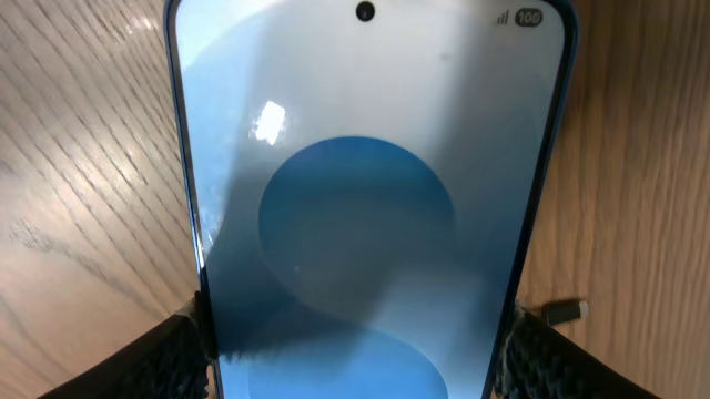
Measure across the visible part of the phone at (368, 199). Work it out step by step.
Physical span ≈ 7.3 cm
Endpoints: (189, 199), (538, 199)
Span in pixels = 538 − 189 = 349 px
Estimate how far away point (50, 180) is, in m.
0.15
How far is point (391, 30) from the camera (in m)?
0.06
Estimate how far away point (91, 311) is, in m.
0.19
